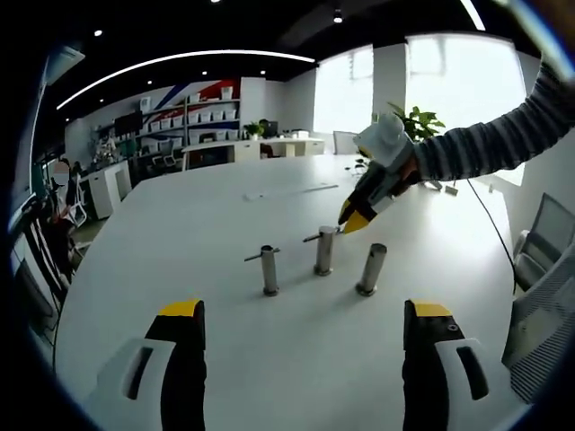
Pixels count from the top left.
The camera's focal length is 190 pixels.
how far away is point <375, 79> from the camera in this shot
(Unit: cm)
Roughly 222 centimeters from the viewpoint.
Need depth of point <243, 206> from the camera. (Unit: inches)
Approximately 17 inches.
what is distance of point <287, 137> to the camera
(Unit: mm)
Somewhere near 3505 millimeters.
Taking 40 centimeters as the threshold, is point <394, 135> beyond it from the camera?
no
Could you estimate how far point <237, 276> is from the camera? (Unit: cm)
Somewhere near 23 centimeters.
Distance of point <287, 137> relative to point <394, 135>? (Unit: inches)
It comes to 143 inches.
